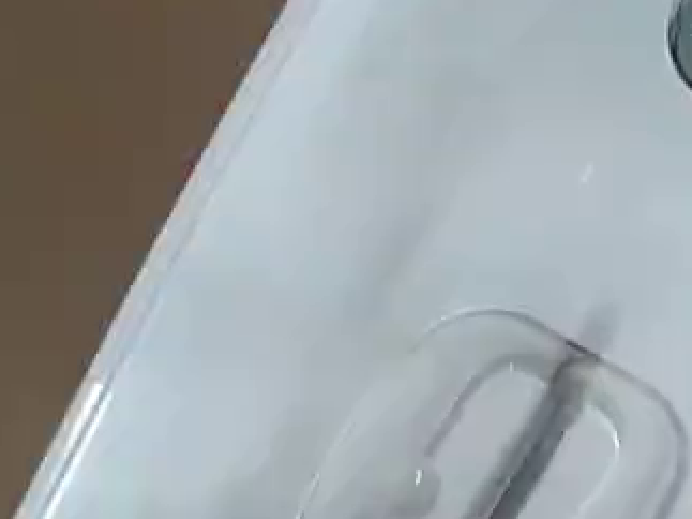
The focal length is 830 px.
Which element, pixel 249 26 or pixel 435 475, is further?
pixel 249 26

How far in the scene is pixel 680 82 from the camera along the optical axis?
0.21 m

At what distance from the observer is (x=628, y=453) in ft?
0.76

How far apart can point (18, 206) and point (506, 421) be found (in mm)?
254

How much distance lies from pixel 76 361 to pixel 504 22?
0.884 feet

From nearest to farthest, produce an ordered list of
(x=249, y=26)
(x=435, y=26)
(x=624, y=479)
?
(x=435, y=26)
(x=624, y=479)
(x=249, y=26)

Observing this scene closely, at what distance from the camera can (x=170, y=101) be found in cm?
37.2

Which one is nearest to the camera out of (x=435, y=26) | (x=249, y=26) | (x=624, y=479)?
(x=435, y=26)

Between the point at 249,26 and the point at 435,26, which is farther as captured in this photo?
the point at 249,26

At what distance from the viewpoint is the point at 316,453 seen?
0.780ft

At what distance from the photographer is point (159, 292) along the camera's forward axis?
0.23m

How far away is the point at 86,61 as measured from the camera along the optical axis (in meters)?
0.37

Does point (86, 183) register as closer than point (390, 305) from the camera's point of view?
No

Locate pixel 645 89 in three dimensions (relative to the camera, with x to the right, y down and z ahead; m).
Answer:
(0.079, -0.045, 0.212)

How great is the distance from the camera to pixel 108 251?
386 mm

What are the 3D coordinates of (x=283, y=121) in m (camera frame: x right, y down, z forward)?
(-0.015, -0.035, 0.219)

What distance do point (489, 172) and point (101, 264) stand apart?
0.737 ft

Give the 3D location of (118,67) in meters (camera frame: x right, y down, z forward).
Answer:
(-0.096, -0.082, 0.372)

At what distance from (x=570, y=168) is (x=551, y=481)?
3.59 inches

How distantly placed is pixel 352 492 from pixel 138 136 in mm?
204

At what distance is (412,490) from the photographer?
0.786ft

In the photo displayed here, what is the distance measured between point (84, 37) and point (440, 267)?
22.2 centimetres

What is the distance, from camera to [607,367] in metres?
0.23
